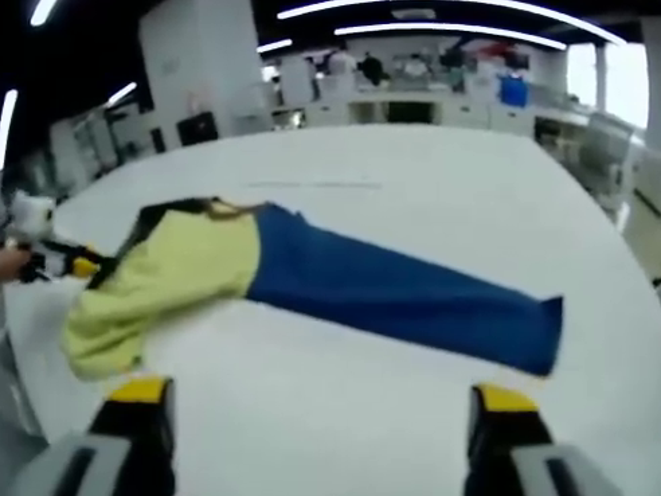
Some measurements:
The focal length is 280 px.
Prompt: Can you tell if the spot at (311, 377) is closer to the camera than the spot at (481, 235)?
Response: yes

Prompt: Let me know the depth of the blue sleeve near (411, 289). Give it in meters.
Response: 0.262 m

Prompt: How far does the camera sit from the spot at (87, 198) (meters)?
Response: 0.963 m

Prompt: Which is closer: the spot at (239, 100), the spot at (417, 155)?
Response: the spot at (417, 155)

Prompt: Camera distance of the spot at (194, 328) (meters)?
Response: 0.255 m

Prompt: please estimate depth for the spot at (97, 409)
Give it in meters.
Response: 0.166 m

